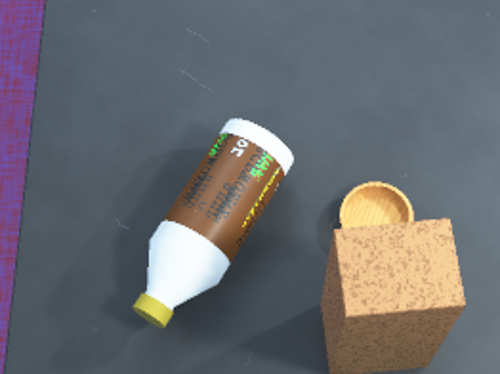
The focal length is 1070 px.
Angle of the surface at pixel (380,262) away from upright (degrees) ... 90°
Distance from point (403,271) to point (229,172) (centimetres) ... 20.6 cm
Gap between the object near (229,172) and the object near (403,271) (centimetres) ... 7.6 cm
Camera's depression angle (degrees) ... 68°
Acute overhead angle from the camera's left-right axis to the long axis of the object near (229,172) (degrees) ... 60°
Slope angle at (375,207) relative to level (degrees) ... 2°
